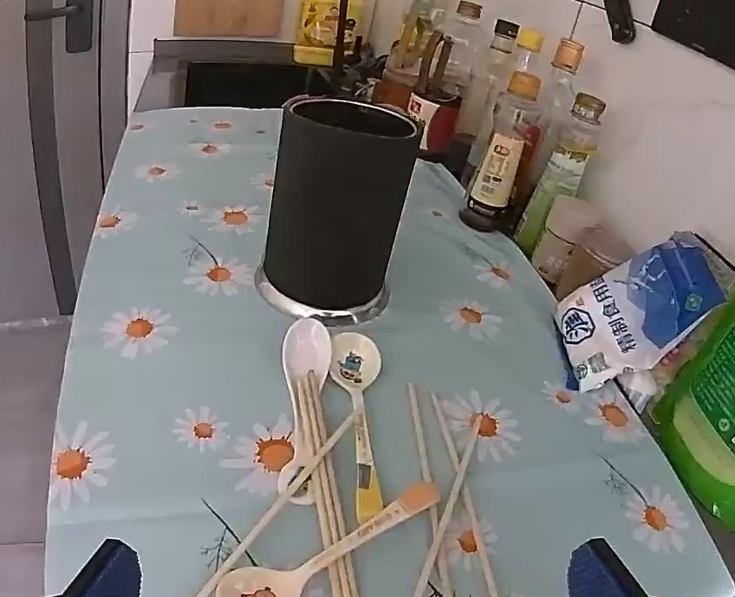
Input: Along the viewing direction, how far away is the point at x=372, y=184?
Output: Depth: 38.6 cm.
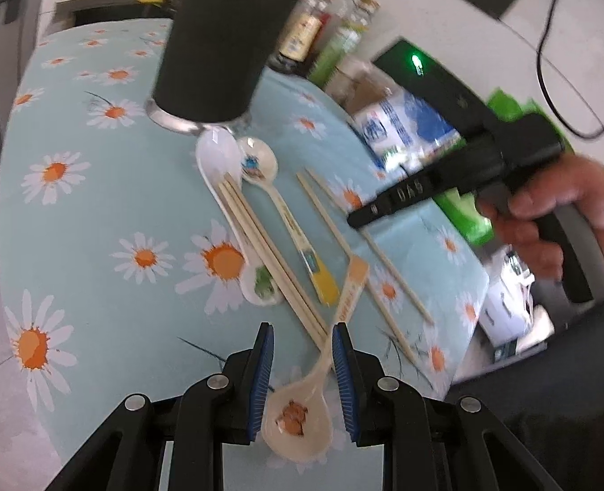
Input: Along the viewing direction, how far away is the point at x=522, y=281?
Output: Depth: 150.6 cm.
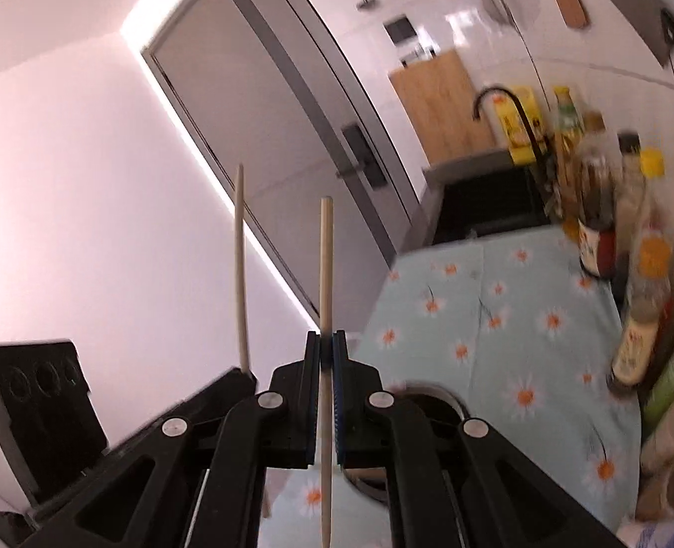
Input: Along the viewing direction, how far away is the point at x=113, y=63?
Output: Depth: 100.4 cm.
